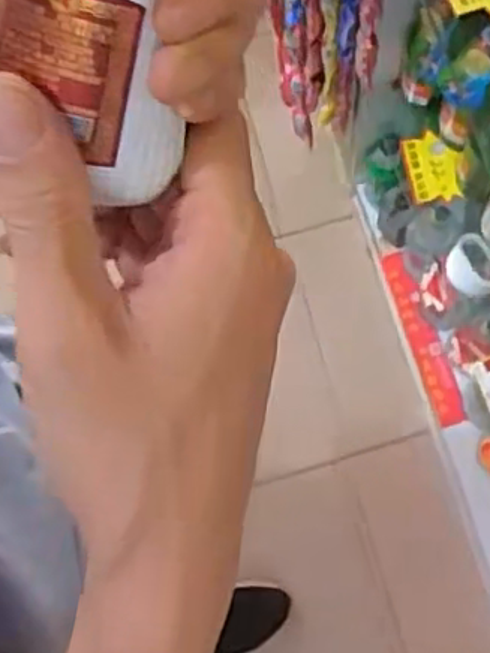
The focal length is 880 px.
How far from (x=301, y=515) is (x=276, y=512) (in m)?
0.04

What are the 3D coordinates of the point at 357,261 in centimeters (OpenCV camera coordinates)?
(20.1, -11.8, 155.3)

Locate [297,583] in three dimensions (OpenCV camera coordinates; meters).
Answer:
(0.094, 0.434, 1.564)

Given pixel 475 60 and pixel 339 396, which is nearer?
pixel 475 60

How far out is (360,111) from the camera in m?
1.28

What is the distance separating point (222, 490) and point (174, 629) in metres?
0.04

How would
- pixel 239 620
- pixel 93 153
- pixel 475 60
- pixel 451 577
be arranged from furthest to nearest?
pixel 451 577
pixel 239 620
pixel 475 60
pixel 93 153

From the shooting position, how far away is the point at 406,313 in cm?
149.6

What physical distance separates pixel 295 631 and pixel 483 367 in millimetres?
693

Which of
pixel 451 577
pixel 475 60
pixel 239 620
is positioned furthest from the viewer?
pixel 451 577

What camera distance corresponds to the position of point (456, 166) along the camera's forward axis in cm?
110.9

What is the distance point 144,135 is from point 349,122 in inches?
45.20

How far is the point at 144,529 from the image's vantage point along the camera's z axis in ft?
0.77

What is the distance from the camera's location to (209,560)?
23.5 centimetres

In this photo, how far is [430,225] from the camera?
4.477ft

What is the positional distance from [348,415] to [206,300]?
133.9 cm

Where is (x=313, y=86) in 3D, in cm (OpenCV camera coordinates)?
(10.6, -37.2, 132.3)

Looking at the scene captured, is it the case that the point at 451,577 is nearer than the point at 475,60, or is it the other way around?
the point at 475,60

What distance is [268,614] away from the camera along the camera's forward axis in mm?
1491

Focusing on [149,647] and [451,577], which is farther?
[451,577]

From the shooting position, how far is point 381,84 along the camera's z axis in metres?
1.19

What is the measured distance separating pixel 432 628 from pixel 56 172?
1.78 meters

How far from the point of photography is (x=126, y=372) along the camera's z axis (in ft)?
0.75
